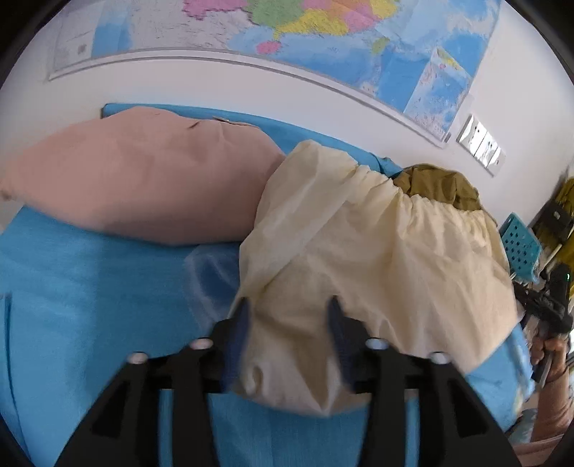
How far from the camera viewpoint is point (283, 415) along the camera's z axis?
121 mm

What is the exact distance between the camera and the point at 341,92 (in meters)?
0.294

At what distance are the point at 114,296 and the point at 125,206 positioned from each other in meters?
0.075

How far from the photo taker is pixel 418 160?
15.77 inches

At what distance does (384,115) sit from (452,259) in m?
0.302

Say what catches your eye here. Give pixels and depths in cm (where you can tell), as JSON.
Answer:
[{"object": "bright blue sheet", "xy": [89, 288]}, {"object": "gathered elastic band", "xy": [411, 204]}, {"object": "plump dusty-pink pillow", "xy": [144, 176], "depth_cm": 14.3}]

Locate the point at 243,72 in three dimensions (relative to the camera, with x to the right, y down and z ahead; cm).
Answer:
(-7.0, -27.4, 25.7)

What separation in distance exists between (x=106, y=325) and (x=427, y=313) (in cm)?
23.6

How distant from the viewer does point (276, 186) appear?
177 mm

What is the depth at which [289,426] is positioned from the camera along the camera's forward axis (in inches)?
4.56

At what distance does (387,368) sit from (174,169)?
7.19 inches

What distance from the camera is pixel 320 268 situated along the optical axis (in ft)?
0.469

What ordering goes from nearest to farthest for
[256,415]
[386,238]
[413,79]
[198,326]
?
[256,415], [198,326], [386,238], [413,79]

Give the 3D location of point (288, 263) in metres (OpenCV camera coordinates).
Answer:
(0.000, 0.009, 0.138)

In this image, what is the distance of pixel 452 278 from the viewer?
157 mm

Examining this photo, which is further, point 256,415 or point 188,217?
point 188,217

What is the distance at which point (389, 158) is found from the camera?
1.299ft

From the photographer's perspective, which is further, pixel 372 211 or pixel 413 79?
pixel 413 79
